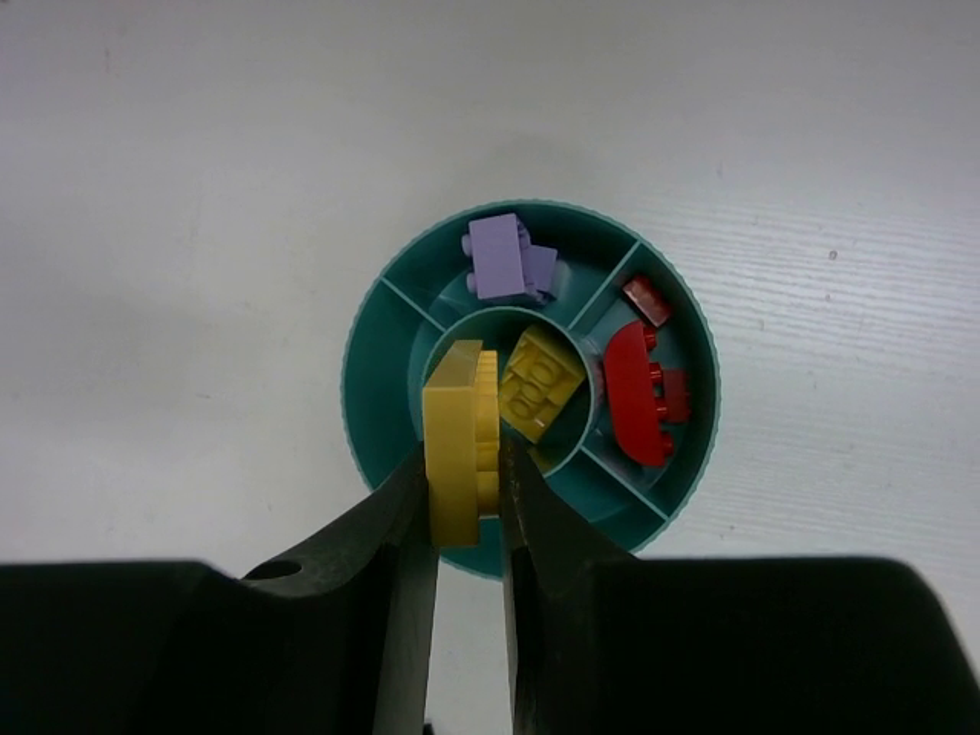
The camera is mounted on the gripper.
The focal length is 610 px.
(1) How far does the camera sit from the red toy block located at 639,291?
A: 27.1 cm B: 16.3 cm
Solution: A
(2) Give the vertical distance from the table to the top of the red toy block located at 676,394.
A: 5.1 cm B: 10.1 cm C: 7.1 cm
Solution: A
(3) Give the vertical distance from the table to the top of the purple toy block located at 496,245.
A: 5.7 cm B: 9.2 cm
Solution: B
